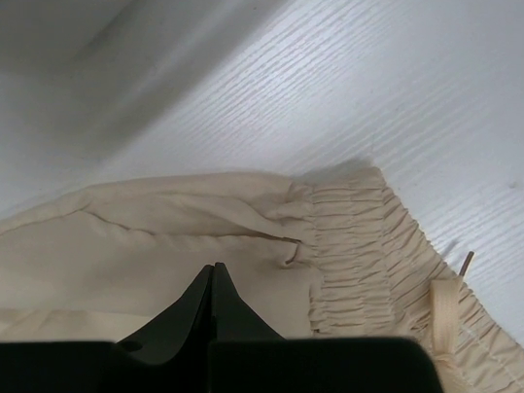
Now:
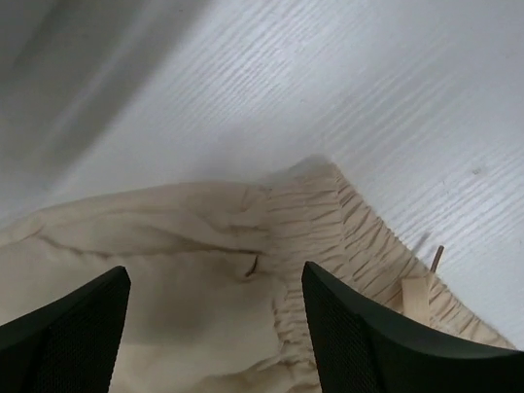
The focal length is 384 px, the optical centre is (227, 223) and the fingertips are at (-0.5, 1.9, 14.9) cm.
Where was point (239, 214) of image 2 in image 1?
[284, 205]
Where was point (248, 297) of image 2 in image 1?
[287, 283]
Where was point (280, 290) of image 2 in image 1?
[317, 279]
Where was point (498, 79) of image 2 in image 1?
out of view
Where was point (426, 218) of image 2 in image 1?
[460, 225]
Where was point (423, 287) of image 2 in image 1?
[453, 289]
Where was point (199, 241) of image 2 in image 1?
[245, 227]
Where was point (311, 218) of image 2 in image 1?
[354, 213]
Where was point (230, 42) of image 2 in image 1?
[297, 42]
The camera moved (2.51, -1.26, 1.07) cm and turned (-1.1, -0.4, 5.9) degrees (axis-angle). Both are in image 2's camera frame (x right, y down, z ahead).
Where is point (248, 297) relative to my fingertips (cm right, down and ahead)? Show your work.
In image 1: (287, 283)
Lens distortion: small
Corrected for the turn = (287, 283) rotated by (1.1, 0.4, -5.9) degrees = (295, 269)
Shift in x = 295 − 248 = 47 px
Pixels from centre = 295 − 227 = 68 px
Depth = (focal length × move right − pixels from centre × move ahead) / shift = (384 × 2.51 − 68 × 1.07) / 47 = (963.84 − 72.76) / 47 = 891.08 / 47 = 19.0 cm
Right of the camera = (x − centre x) × depth / focal length = (248 − 227) × 19.0 / 384 = 1.0 cm
Down from the camera = (y − centre y) × depth / focal length = (297 − 223) × 19.0 / 384 = 3.7 cm
Offset = (right, down, depth) − fingertips = (1.0, 3.7, 19.0) − (-0.5, 1.9, 14.9) = (1.5, 1.8, 4.1) cm
Between the fingers? no
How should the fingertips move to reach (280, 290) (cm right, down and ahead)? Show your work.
In image 1: (317, 279)
Lens distortion: small
Corrected for the turn = (317, 279) rotated by (1.1, 0.4, -5.9) degrees = (325, 262)
Shift in x = 325 − 280 = 45 px
Pixels from centre = 325 − 227 = 98 px
Depth = (focal length × move right − pixels from centre × move ahead) / shift = (384 × 2.51 − 98 × 1.07) / 45 = (963.84 − 104.86) / 45 = 858.98 / 45 = 19.1 cm
Right of the camera = (x − centre x) × depth / focal length = (280 − 227) × 19.1 / 384 = 2.6 cm
Down from the camera = (y − centre y) × depth / focal length = (290 − 223) × 19.1 / 384 = 3.3 cm
Offset = (right, down, depth) − fingertips = (2.6, 3.3, 19.1) − (-0.5, 1.9, 14.9) = (3.1, 1.4, 4.2) cm
Between the fingers? no
